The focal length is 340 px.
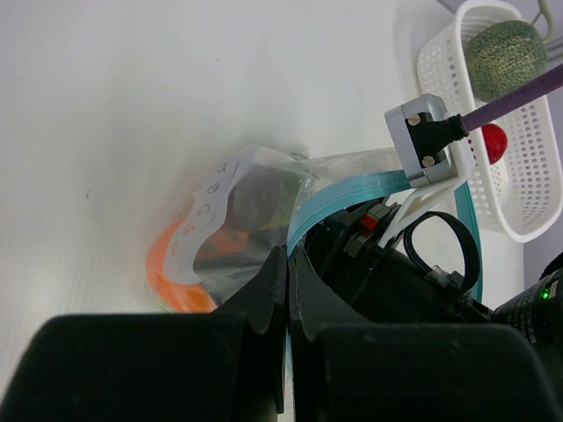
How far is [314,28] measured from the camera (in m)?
0.427

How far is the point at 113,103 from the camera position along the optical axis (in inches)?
11.71

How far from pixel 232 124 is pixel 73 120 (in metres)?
0.143

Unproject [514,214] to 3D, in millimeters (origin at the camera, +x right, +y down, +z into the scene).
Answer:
(394, 6, 587)

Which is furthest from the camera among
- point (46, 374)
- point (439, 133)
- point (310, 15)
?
point (310, 15)

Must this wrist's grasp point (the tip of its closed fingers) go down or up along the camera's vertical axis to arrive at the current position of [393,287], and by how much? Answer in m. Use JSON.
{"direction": "down", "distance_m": 0.021}

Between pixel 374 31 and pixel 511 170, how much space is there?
1.232ft

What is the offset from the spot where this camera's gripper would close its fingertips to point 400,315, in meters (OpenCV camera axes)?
(0.058, 0.034, 0.026)

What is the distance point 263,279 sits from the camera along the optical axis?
105mm

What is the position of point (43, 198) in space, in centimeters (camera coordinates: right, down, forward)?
(-18.9, -1.0, 26.5)

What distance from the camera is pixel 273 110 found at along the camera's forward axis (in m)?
0.384

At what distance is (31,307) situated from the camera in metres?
0.256

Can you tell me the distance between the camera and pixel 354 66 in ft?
1.504

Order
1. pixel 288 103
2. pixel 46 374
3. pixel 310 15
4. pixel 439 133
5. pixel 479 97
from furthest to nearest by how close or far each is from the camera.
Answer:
pixel 479 97
pixel 310 15
pixel 288 103
pixel 439 133
pixel 46 374

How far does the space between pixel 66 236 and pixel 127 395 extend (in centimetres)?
29.0

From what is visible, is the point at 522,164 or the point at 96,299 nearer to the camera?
the point at 96,299

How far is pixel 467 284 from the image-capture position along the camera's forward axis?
0.186m

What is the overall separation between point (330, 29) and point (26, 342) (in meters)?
0.458

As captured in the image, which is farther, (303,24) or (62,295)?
(303,24)

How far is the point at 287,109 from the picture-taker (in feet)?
1.294

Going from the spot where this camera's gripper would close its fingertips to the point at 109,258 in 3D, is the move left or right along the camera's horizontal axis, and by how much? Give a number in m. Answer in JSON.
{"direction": "left", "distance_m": 0.149}

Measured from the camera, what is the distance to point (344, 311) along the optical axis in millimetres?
81

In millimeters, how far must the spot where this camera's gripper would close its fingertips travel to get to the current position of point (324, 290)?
55

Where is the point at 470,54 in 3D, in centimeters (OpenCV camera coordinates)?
(29.0, -24.6, 53.4)

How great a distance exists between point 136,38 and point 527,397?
0.368 metres

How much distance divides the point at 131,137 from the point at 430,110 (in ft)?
0.832
